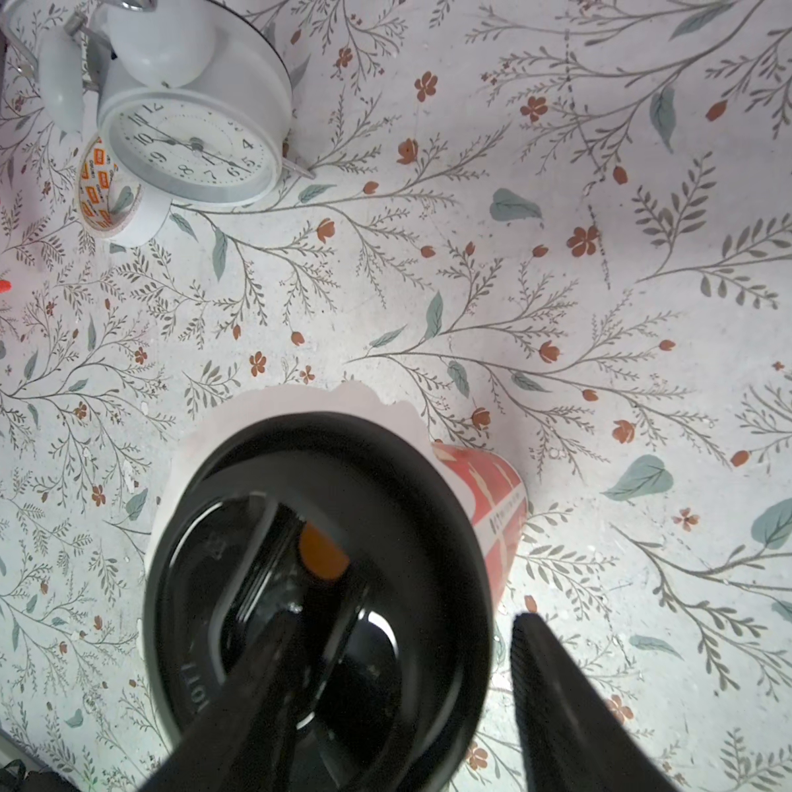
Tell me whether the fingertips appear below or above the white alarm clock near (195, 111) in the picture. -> below
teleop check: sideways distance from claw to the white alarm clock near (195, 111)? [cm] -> left by 11.9 cm
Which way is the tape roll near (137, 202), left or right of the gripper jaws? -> left
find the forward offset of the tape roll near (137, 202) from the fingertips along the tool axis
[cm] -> 31.9 cm
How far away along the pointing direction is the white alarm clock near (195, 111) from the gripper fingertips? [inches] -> 8.5 in
